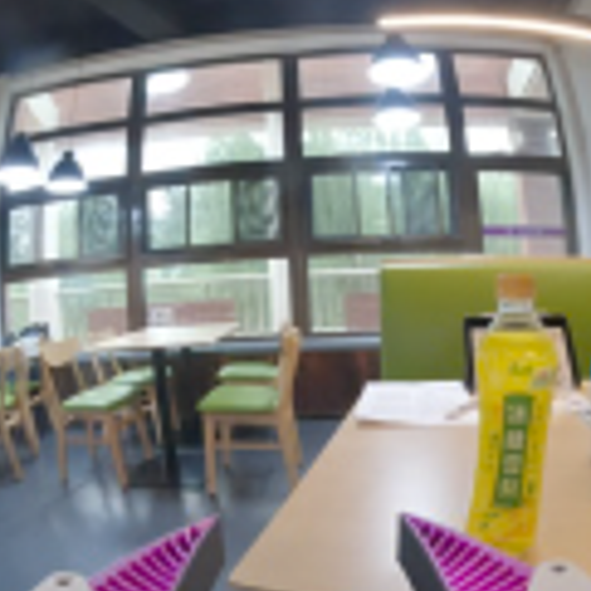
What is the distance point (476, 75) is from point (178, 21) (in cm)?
245.3

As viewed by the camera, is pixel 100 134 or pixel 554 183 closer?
pixel 554 183

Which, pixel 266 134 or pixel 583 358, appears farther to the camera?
pixel 266 134

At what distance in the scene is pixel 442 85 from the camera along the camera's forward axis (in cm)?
307.9

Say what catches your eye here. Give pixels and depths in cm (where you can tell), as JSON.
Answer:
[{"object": "green bench seat", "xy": [549, 305]}, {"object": "yellow-green bottle", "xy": [515, 427], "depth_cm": 25.0}, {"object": "light wooden table", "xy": [378, 520], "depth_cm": 34.4}]

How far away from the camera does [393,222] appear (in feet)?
10.52

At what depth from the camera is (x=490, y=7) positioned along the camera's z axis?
251.4 cm

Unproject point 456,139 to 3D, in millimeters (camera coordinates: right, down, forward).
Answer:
(1256, -1283, 3081)

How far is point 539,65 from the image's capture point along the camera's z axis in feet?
9.49

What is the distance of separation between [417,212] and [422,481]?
9.818 ft

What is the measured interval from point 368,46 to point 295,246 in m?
1.83

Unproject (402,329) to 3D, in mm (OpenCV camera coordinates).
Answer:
(371, 113, 1442)

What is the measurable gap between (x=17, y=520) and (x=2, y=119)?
10.946ft

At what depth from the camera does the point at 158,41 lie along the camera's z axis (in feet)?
9.91

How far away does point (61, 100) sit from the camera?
3250 millimetres

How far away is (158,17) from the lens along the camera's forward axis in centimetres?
265.5

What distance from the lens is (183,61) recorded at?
3.16 metres

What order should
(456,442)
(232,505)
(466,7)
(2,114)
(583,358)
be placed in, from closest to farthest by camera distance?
1. (456,442)
2. (583,358)
3. (232,505)
4. (466,7)
5. (2,114)
